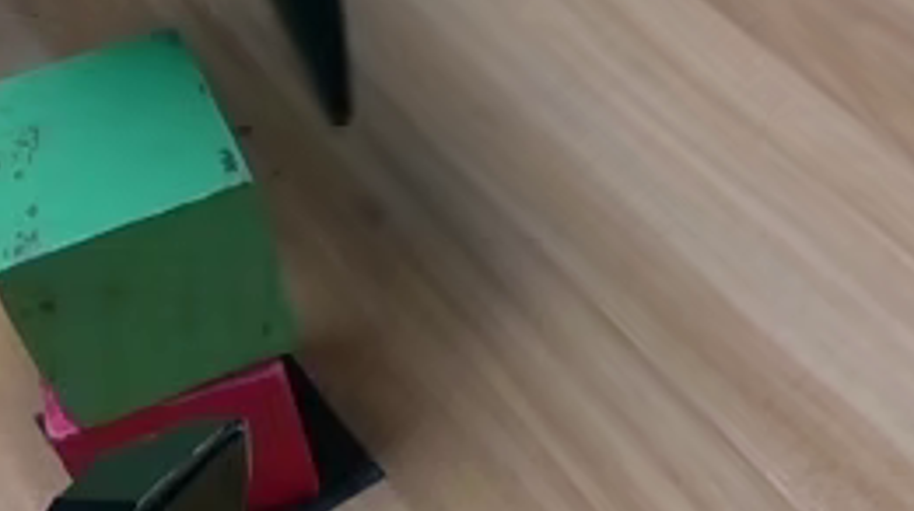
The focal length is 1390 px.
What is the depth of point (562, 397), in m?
0.273
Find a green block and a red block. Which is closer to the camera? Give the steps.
Green block: at (110, 194), depth ≈ 20.4 cm
Red block: at (274, 467), depth ≈ 25.0 cm
Comparison: 20.4 < 25.0
Closer to the camera: green block
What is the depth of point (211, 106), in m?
0.215
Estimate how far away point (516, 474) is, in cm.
26.3
